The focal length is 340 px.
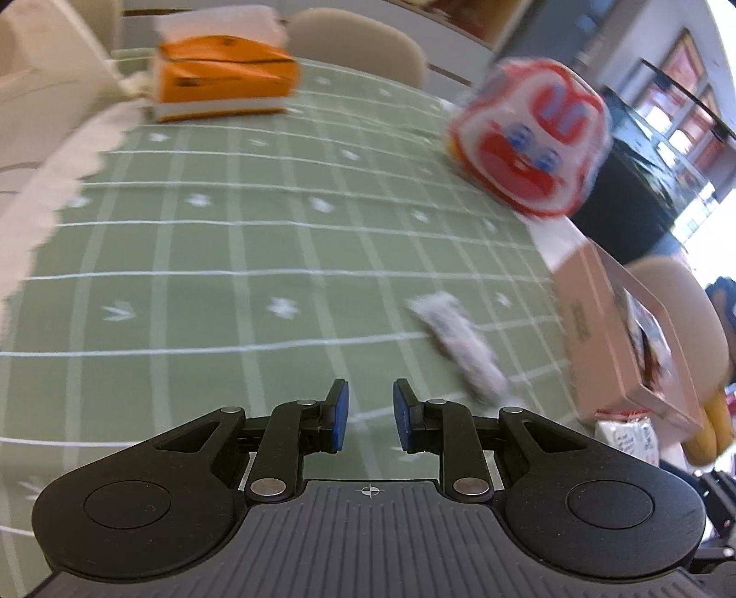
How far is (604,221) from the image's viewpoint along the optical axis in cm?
171.8

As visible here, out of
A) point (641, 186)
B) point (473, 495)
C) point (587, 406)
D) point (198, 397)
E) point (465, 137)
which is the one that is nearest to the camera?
point (473, 495)

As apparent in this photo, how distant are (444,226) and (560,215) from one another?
0.22 m

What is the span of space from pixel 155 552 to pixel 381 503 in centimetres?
4.3

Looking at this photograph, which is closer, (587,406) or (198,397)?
(198,397)

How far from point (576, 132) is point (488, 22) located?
120.5 cm

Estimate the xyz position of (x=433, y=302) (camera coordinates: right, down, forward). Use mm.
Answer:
(48, -2, 257)

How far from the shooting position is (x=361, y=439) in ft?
0.57

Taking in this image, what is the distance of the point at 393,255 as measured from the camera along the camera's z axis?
0.888 ft

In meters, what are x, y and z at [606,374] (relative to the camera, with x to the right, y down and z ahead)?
(0.204, 0.060, 0.240)

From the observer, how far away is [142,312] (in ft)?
0.53

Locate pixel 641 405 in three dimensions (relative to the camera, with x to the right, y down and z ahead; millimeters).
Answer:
(230, 85, 214)

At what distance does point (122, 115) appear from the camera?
0.767 ft

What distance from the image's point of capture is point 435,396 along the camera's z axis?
208mm

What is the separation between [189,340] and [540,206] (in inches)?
17.42

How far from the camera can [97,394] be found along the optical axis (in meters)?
0.13

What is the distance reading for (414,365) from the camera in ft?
0.71

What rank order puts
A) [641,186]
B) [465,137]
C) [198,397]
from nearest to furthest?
[198,397], [465,137], [641,186]

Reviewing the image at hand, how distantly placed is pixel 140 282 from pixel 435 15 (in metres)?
1.40

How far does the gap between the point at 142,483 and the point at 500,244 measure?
37.2 centimetres

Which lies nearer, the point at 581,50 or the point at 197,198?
the point at 197,198

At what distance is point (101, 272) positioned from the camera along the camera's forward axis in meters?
0.16

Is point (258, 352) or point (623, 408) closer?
point (258, 352)
